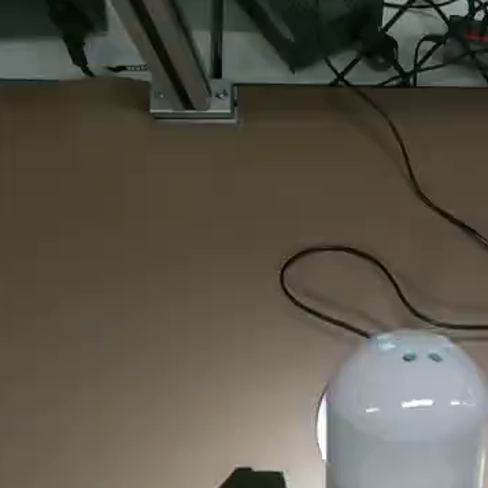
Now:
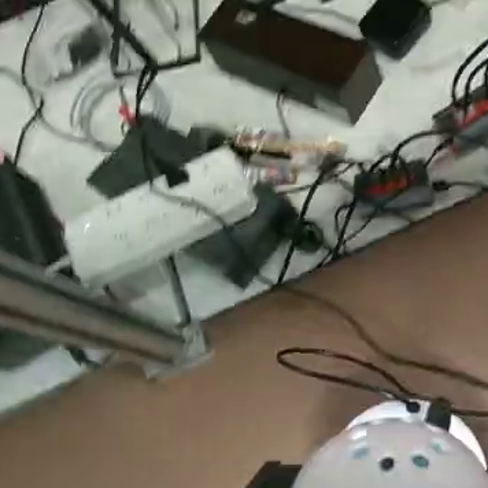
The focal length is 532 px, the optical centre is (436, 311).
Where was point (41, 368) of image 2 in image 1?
[27, 54]
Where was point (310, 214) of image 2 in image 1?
[392, 32]
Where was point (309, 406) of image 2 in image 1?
[324, 212]
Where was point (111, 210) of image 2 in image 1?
out of view
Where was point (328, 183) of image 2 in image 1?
[419, 10]
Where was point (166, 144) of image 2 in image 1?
out of view
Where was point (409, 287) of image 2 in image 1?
[467, 143]
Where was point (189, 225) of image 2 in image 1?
out of view
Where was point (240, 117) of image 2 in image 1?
out of view
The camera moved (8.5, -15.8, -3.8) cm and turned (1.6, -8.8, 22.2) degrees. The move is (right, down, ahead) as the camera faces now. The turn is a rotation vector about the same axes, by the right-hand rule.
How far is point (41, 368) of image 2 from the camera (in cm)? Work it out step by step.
Match in image 1: (27, 54)
Lens distortion: small
Corrected for the turn = (27, 54) rotated by (-1.6, 8.8, -22.2) degrees = (91, 236)
Shift in y = 236 - 368 = -132 px
Pixels from centre = 236 - 311 = -75 px
Depth = (focal length * move down - pixels from centre * move ahead) / shift = (532 * (-15.8) - (-75) * (-3.8)) / (-132) = (-8405.6 - 285) / (-132) = -8690.6 / (-132) = 65.8 cm
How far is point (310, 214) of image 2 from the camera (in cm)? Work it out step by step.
Match in image 1: (392, 32)
Lens distortion: small
Corrected for the turn = (392, 32) rotated by (-1.6, 8.8, -22.2) degrees = (375, 75)
Shift in y = 75 - 214 = -139 px
Pixels from centre = 75 - 311 = -236 px
Depth = (focal length * move down - pixels from centre * move ahead) / shift = (532 * (-15.8) - (-236) * (-3.8)) / (-139) = (-8405.6 - 896.8) / (-139) = -9302.4 / (-139) = 66.9 cm
